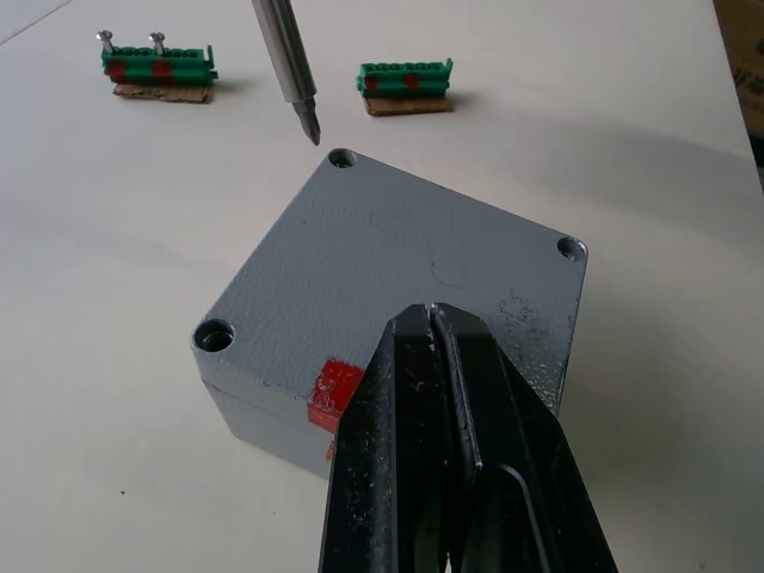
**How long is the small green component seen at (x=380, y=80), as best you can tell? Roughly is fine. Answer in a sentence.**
Lengthwise, the small green component seen at (x=380, y=80) comes in at around 48 millimeters.

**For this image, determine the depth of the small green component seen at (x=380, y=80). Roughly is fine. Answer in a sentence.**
The photo places the small green component seen at (x=380, y=80) at a depth of 234 millimeters.

